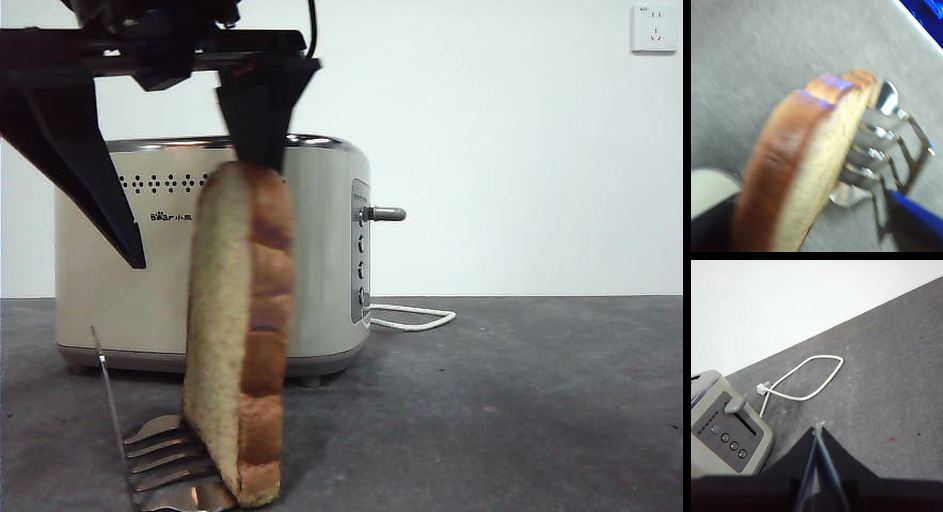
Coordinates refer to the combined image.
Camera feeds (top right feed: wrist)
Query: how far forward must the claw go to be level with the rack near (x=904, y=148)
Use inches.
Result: 3.6 inches
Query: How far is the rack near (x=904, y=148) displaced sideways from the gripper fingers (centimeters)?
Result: right: 7.3 centimeters
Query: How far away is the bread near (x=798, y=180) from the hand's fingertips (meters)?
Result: 0.049 meters
